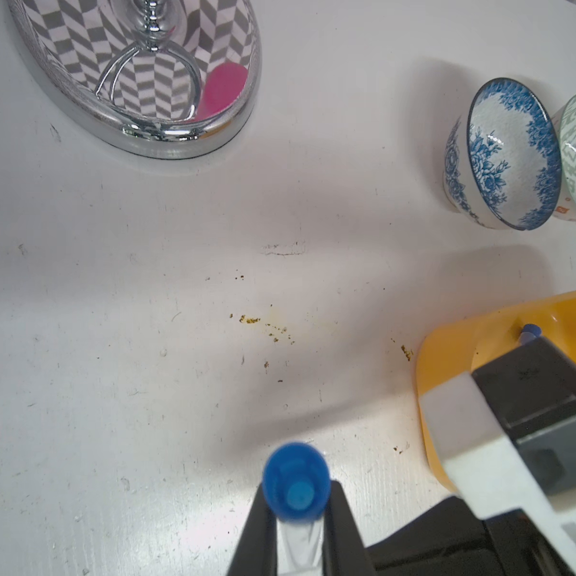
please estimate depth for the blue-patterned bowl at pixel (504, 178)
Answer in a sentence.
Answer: Along the camera's viewing axis, the blue-patterned bowl at pixel (504, 178) is 0.328 m out.
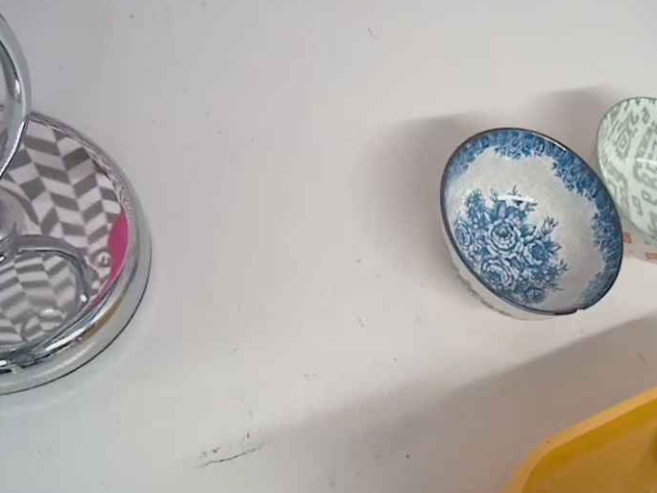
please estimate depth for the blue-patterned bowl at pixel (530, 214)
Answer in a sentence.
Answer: Along the camera's viewing axis, the blue-patterned bowl at pixel (530, 214) is 0.442 m out.
